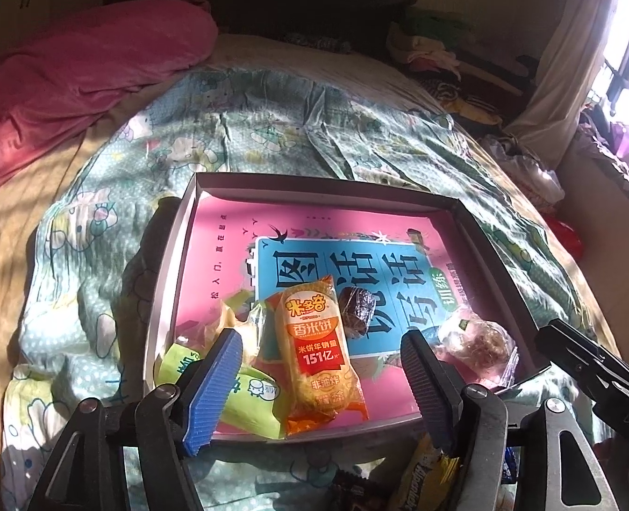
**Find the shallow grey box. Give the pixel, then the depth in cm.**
column 169, row 261, 19.1 centimetres

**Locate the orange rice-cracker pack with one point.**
column 316, row 355

